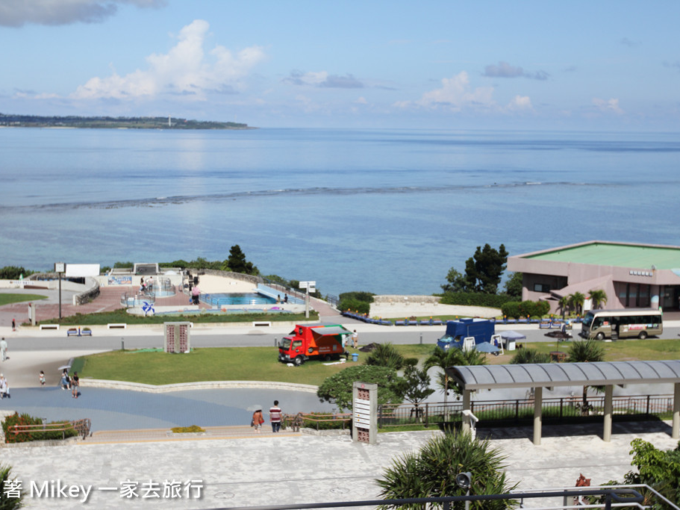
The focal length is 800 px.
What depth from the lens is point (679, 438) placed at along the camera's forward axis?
24.5 metres

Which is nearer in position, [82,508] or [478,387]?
[82,508]

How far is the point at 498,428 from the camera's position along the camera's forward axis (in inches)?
997

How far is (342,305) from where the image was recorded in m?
52.4

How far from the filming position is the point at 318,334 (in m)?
37.7

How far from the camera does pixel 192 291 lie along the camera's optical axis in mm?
54975

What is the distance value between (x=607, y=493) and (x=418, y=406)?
64.5 ft

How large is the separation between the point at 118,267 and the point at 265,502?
55.9m

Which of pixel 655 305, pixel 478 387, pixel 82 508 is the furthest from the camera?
pixel 655 305

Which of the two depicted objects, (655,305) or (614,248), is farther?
(614,248)

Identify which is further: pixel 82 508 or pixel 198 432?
pixel 198 432

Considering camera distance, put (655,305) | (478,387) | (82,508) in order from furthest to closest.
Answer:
(655,305)
(478,387)
(82,508)

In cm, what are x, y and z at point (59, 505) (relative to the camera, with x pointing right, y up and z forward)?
(-655, -586, 1877)

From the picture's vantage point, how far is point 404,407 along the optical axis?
89.0 ft

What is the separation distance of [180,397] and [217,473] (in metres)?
10.7

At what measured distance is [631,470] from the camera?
2185 centimetres

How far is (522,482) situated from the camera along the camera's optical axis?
68.3 feet

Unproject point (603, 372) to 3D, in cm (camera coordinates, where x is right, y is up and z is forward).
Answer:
(794, -355, 2387)

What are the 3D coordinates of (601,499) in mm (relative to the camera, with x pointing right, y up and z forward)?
(5097, -4778, 15458)

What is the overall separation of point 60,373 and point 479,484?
24.7m

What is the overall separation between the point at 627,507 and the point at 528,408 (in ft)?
43.1

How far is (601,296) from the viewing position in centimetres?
5165

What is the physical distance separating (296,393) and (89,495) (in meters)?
13.5
